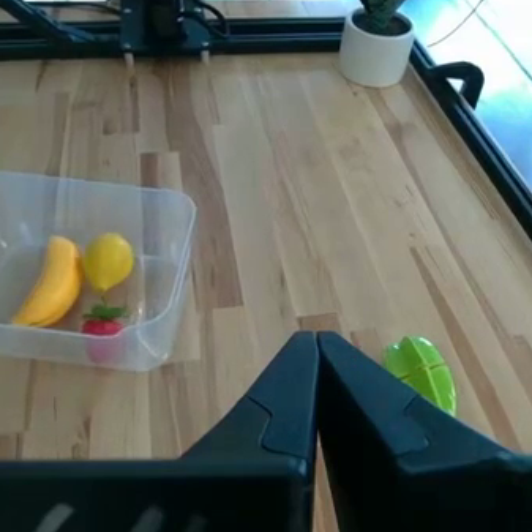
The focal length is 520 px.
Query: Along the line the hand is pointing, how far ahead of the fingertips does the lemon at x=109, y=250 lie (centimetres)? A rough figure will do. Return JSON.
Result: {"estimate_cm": 33}
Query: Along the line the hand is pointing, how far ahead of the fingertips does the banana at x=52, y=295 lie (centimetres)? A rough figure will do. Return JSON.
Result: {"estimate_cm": 29}
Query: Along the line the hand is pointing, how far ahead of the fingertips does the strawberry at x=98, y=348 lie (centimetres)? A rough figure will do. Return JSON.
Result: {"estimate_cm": 24}
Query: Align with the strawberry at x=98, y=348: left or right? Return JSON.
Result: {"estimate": "left"}
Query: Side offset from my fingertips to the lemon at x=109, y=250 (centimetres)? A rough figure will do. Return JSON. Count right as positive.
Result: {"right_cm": -15}
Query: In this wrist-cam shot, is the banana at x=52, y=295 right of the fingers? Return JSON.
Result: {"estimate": false}
